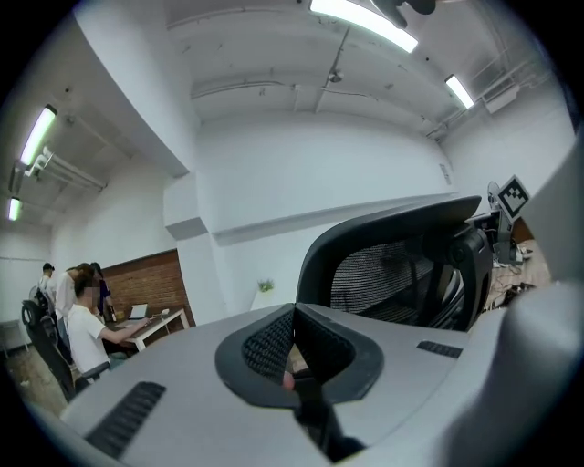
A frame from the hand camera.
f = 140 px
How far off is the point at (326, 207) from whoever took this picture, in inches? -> About 60.9 in from the camera.
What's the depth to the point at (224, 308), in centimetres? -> That's 121.3 cm.
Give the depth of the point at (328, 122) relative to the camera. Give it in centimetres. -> Depth: 176.0 cm.
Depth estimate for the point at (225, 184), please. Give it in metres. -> Its depth is about 1.412 m.
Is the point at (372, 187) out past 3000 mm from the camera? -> No.
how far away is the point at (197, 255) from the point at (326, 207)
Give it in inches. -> Close to 58.8 in.
